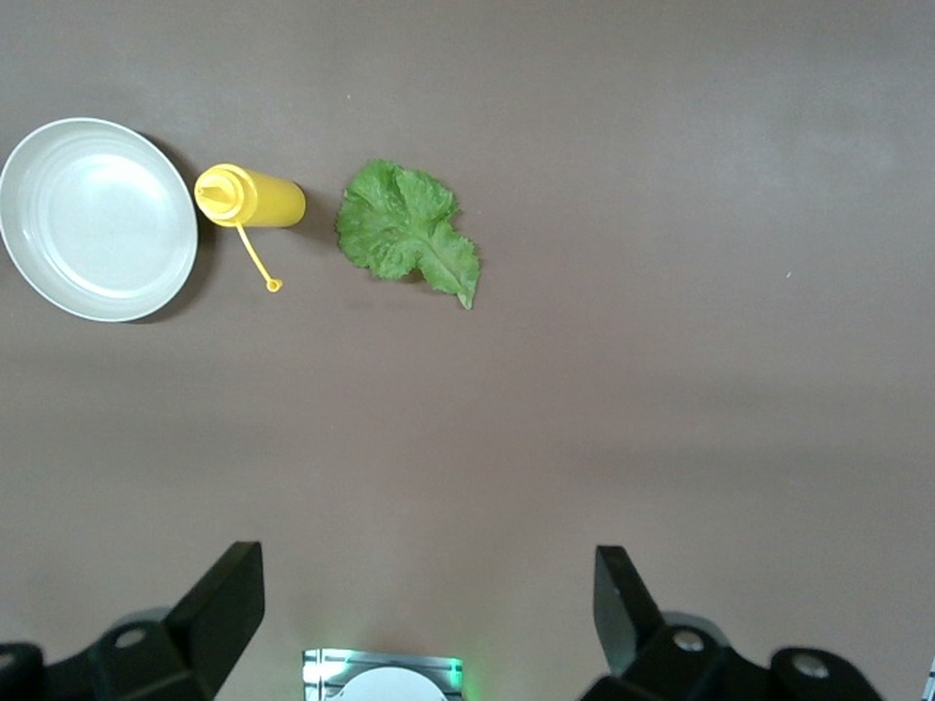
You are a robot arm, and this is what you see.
1. How much is the width of the lettuce? Round it.
15 cm
2. How far is the lettuce from me, looking through this camera? Round it.
57 cm
